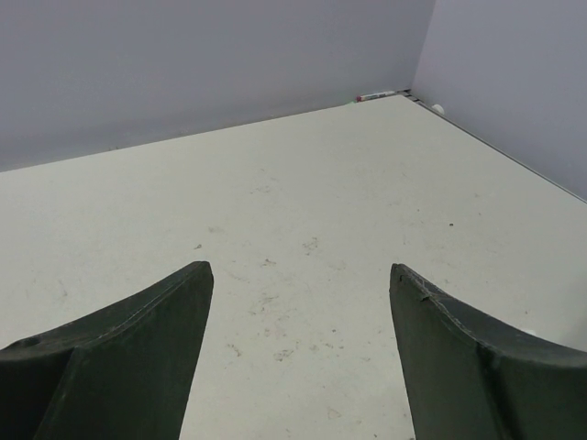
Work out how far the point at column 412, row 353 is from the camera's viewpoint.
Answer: 4.4 inches
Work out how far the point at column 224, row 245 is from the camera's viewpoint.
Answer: 21.4 inches
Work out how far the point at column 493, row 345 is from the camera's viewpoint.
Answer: 2.8 inches
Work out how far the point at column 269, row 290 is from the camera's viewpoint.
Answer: 19.3 inches
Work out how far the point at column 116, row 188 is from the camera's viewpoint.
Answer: 24.3 inches
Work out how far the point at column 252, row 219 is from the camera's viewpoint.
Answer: 23.1 inches
